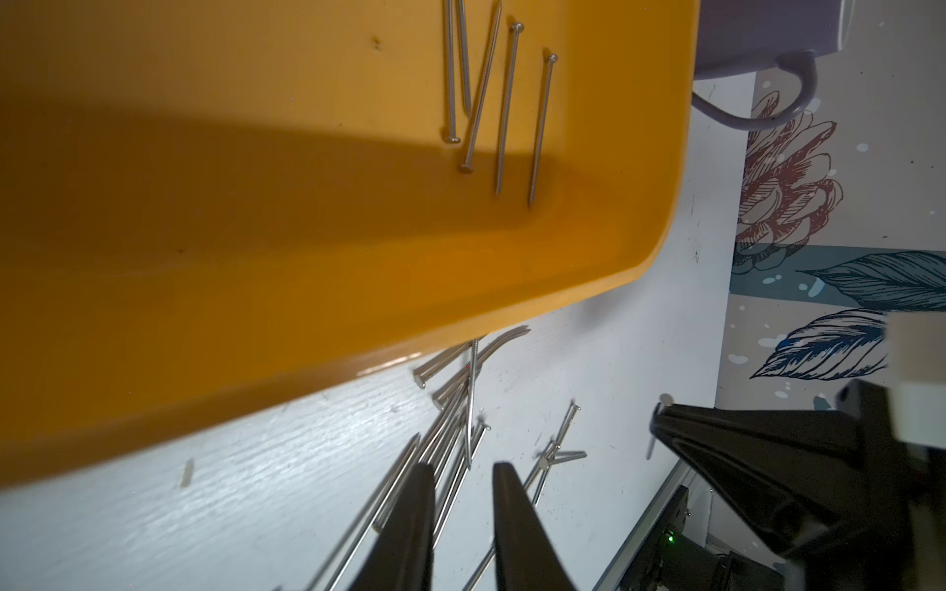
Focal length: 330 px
Which is in closer range of the fingertips, the nail located at (553, 58) or the shallow yellow plastic storage box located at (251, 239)?
a. the nail
b. the shallow yellow plastic storage box
b
